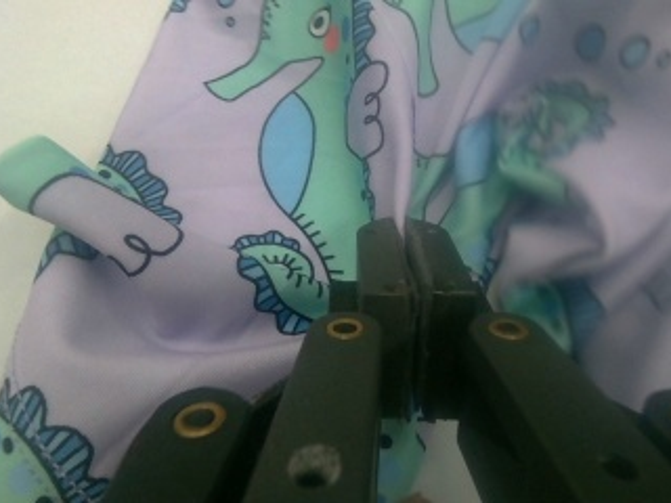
Query: The lilac cloth at pixel (x=223, y=158) from point (x=107, y=66), distance, in m? Roughly is fine.
Result: 0.06
Query: Where along the depth axis is the lilac cloth at pixel (x=223, y=158), counting from the camera, in m? Roughly is fine.
Result: 0.11
Query: Point (x=164, y=342) — depth, in m? Roughly is fine.
Result: 0.09
Query: quick q: point (x=107, y=66) under 0.34 m from the cam?
Result: yes
Query: Please determine how far apart point (x=97, y=191) and point (x=479, y=158) are. Report lengths in m. Roughly is fine.
Result: 0.09
Query: Tell me if point (x=99, y=248) is nearer to the camera than 0.05 m.
Result: no
